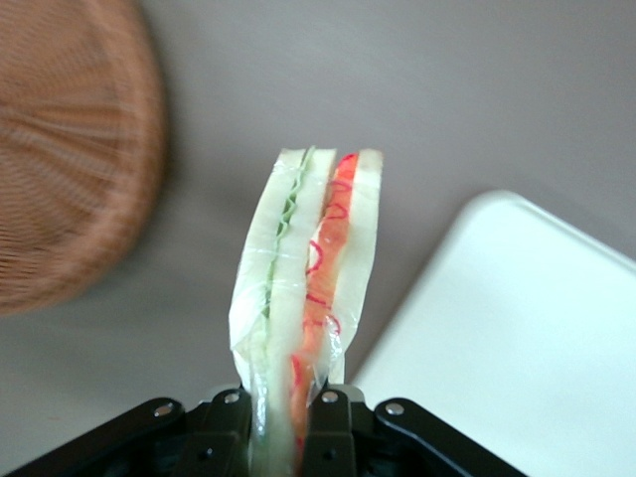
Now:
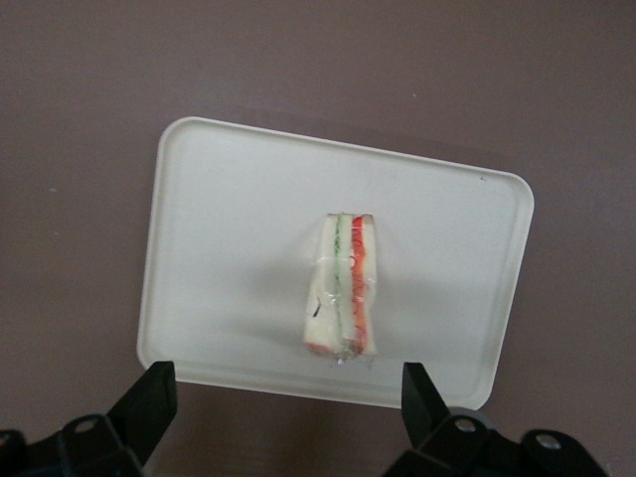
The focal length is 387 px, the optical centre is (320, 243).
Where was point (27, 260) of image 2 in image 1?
hidden
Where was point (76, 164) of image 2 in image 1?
hidden
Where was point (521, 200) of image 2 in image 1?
out of view
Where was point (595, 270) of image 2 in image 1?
out of view
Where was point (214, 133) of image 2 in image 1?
[524, 215]
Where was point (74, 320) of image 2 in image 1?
hidden
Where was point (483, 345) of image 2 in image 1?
out of view
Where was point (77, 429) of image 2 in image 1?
on the gripper
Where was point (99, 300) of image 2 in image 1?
hidden
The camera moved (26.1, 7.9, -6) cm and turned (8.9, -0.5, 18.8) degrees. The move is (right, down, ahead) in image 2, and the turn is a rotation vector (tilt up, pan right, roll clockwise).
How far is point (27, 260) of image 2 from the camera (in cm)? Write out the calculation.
Same point in image 1: hidden, so can't triangulate
Estimated depth ≈ 38.1 cm
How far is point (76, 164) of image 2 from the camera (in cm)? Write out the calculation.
Same point in image 1: hidden, so can't triangulate
Estimated depth ≈ 37.1 cm
